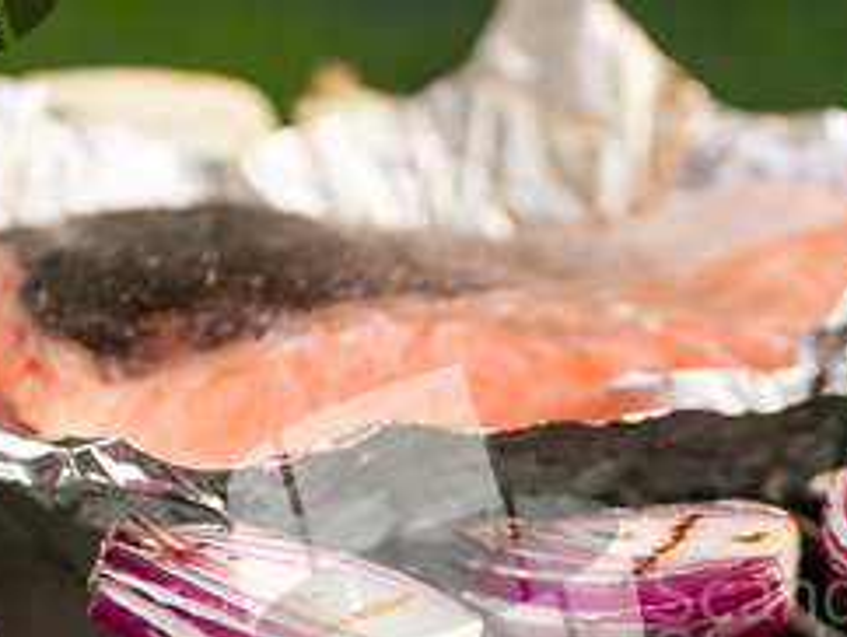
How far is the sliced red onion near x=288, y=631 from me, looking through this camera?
11.2 inches.

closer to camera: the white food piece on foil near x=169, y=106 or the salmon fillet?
The salmon fillet.

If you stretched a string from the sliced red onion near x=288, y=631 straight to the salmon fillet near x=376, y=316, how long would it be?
3.3 inches.

